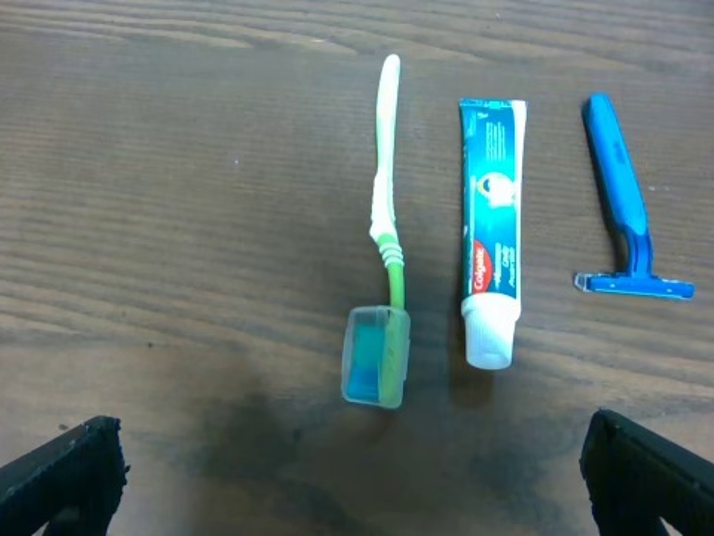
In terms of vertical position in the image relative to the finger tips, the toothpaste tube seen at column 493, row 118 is further up.
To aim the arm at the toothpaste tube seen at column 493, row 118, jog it 73 mm right and 35 mm up.
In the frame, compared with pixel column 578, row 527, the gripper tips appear higher.
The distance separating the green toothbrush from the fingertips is 87 mm.
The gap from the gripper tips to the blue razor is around 157 mm.
